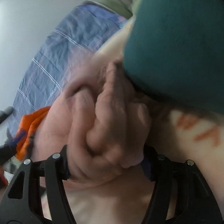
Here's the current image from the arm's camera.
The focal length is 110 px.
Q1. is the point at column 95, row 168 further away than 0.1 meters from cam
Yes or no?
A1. no

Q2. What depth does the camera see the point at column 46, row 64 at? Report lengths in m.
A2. around 0.634 meters

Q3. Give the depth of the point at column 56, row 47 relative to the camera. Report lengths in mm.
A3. around 604 millimeters

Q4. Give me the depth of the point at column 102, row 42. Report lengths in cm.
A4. around 57.3 centimeters

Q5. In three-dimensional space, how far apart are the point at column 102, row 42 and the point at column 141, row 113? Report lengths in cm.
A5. around 66.5 centimeters

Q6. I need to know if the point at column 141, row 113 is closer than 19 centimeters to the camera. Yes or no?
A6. yes

